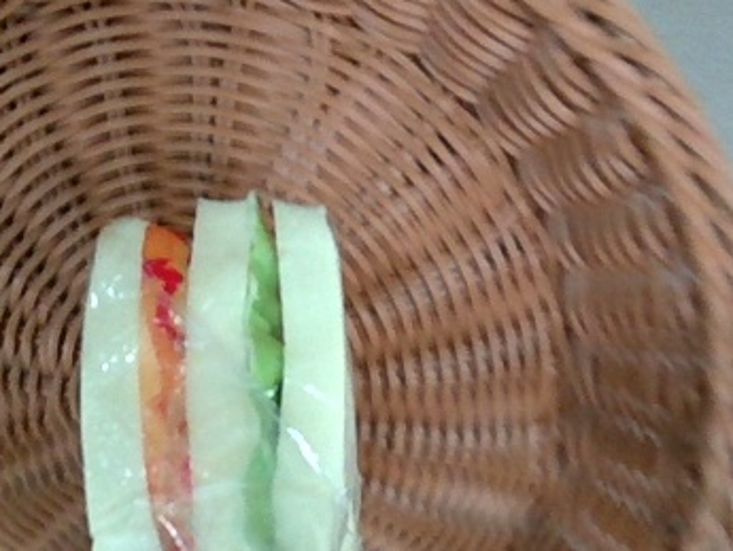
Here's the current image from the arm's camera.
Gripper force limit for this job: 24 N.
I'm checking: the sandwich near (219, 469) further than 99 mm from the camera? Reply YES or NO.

YES

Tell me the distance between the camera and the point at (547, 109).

around 195 mm

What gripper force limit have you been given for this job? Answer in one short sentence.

My gripper force limit is 24 N.

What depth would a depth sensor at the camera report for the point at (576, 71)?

around 181 mm

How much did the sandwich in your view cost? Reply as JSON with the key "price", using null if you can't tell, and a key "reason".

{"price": null, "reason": "The price can't be told from the photo."}

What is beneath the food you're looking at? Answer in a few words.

A brown woven basket

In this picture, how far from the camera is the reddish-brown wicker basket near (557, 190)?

around 213 mm

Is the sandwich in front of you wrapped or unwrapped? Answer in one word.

Wrapped

